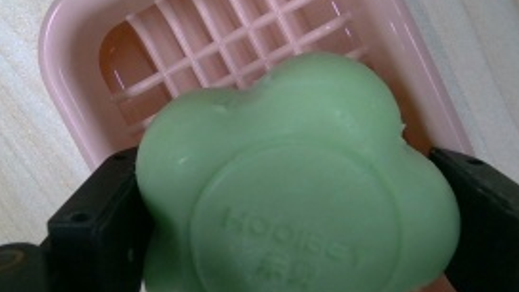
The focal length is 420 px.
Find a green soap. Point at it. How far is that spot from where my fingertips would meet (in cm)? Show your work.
Where the fingertips would meet: at (282, 165), depth ≈ 11.2 cm
Green soap: at (304, 208), depth ≈ 6.6 cm
Ahead = object depth − fingertip depth = 6.6 − 11.2 = -4.6 cm
Right of the fingertips ≈ 0.0 cm
Down from the fingertips ≈ 0.4 cm
Distance = √(ahead² + right² + down²) = √((-4.6)² + 0.0² + 0.4²) = 4.6 cm
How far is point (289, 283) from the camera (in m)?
0.068
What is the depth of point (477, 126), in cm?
12.8
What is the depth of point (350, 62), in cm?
7.1
